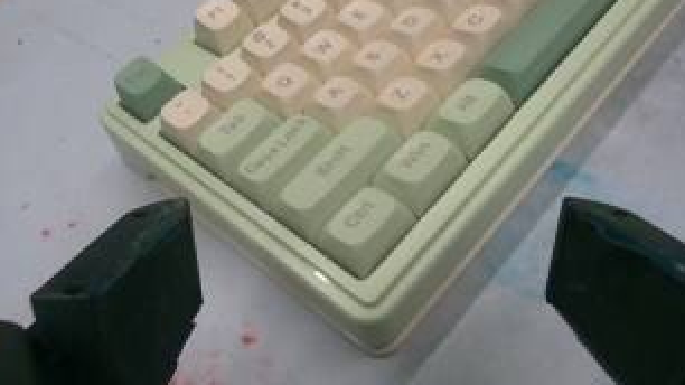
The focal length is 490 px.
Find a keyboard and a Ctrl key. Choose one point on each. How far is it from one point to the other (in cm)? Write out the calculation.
Keyboard: pixel (354, 119), depth: about 14.5 cm
Ctrl key: pixel (370, 224), depth: about 12.5 cm
Gap in the image plane: about 3.3 cm
Depth gap = 14.5 - 12.5 = 2.0 cm
Distance = sqrt(gap in the image plane^2 + depth gap^2) = sqrt(3.3^2 + 2.0^2) = 3.9 cm
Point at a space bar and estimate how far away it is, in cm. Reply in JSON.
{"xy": [531, 50], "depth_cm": 14.3}
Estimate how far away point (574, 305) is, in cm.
9.4
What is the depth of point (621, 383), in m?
0.083
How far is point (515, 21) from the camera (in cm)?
15.5
